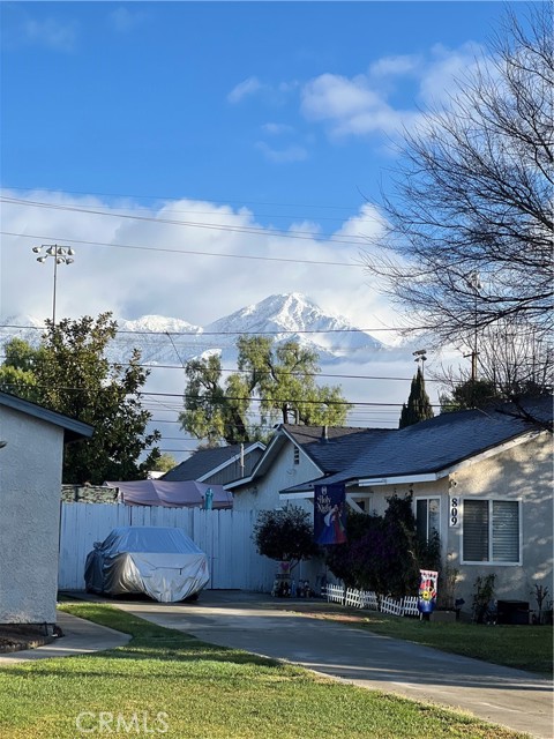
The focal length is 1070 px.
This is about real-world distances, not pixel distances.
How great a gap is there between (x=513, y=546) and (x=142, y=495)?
17935mm

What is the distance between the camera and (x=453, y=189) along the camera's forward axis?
13820mm

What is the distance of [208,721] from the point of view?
955 cm

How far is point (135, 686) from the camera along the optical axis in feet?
36.4

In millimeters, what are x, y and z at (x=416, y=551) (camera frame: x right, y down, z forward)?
(2943, 3847, 22547)

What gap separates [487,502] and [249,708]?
13656 millimetres

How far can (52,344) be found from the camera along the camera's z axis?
39.6 m

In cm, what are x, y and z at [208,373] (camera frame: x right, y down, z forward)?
(-396, 23, 6144)

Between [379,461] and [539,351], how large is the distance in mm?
12932

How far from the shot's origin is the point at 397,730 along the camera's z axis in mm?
9477

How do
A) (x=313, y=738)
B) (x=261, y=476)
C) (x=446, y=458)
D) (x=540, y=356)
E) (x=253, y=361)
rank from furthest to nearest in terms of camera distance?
(x=253, y=361)
(x=261, y=476)
(x=446, y=458)
(x=540, y=356)
(x=313, y=738)

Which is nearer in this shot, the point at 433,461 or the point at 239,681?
the point at 239,681

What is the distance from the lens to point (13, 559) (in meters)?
15.7

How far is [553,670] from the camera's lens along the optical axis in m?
14.3

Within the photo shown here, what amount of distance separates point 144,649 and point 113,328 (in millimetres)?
26349

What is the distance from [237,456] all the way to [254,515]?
18.3 meters

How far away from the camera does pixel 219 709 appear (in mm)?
10078

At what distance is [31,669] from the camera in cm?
1234

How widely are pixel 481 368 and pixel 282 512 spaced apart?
47.1 ft

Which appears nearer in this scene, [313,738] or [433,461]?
[313,738]

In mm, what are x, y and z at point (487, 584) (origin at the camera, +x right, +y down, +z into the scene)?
(4402, 4498, 22266)

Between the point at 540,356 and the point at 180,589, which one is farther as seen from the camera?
the point at 180,589

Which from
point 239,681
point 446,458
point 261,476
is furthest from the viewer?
point 261,476
